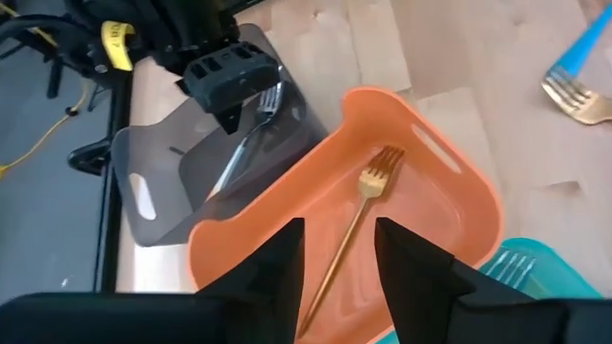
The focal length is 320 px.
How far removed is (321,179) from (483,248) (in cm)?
14.9

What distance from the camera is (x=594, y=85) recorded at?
23.6 cm

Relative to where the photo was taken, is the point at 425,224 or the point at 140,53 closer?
the point at 140,53

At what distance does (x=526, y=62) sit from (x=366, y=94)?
0.149 m

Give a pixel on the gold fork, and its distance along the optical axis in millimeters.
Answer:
(360, 216), 278 millimeters

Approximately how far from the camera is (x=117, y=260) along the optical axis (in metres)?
0.392

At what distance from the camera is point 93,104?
81.12 inches

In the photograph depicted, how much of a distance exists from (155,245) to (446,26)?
1.079 ft

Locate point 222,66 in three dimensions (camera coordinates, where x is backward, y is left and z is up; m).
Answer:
(-0.193, 0.051, 0.065)

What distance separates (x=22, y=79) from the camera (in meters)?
2.574

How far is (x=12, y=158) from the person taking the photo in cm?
230.5

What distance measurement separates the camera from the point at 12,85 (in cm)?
263.0

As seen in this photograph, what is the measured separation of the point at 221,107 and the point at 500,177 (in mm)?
217

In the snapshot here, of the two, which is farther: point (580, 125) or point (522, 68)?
point (522, 68)

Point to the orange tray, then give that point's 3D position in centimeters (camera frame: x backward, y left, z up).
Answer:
(453, 172), at (-21.2, -10.0, 0.0)

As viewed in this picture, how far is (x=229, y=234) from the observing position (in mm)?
282

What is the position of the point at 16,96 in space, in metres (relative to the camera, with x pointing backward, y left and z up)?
(-2.543, 2.336, 0.606)

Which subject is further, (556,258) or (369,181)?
(369,181)

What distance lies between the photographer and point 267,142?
1.095 feet
